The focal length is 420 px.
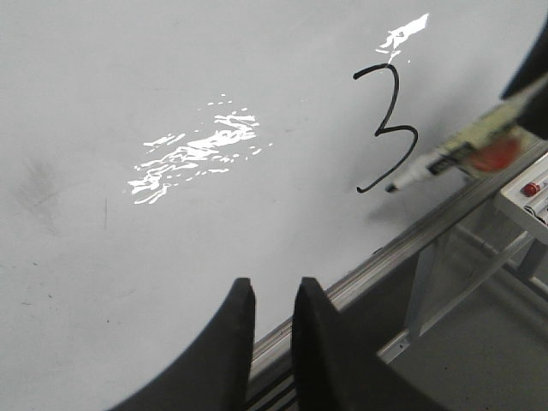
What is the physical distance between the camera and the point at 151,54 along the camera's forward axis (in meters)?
0.24

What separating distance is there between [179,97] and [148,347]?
15.1cm

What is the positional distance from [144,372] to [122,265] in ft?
0.22

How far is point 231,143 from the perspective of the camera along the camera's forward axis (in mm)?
268

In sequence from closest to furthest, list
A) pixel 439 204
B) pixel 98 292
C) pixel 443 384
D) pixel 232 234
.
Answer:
pixel 98 292 < pixel 232 234 < pixel 439 204 < pixel 443 384

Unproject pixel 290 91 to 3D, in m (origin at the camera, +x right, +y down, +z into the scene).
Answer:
(0.011, -0.065, 0.281)

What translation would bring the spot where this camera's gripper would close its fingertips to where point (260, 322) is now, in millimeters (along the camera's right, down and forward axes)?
(-9, 57, 169)

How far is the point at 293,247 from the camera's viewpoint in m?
0.29

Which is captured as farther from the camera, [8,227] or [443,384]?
[443,384]

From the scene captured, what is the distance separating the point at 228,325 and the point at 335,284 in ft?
0.76

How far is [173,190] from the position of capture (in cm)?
25.5

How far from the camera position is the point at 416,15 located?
31.6cm

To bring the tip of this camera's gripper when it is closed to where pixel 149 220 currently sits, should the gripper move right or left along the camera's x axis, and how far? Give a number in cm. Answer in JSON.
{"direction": "left", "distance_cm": 7.3}

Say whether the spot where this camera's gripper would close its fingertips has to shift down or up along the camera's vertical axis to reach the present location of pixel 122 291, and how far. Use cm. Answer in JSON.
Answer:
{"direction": "down", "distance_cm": 2.7}

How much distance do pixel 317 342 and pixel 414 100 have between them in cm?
27.9

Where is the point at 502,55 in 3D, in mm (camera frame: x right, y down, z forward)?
(190, -111, 355)

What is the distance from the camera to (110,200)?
9.39 inches

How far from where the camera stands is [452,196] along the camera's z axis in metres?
0.35

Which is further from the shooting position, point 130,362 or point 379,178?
point 379,178

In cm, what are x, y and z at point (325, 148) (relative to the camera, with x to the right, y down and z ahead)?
(3.6, -2.8, 29.6)

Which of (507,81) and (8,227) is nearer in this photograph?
(8,227)

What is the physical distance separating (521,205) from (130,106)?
1.484ft

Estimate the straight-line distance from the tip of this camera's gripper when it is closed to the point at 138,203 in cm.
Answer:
15.3

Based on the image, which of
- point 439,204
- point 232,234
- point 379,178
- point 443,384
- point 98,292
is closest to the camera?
point 98,292

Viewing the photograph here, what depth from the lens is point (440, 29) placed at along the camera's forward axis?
1.071 feet

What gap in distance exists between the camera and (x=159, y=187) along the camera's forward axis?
0.823 feet

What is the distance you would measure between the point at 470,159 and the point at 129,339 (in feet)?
0.73
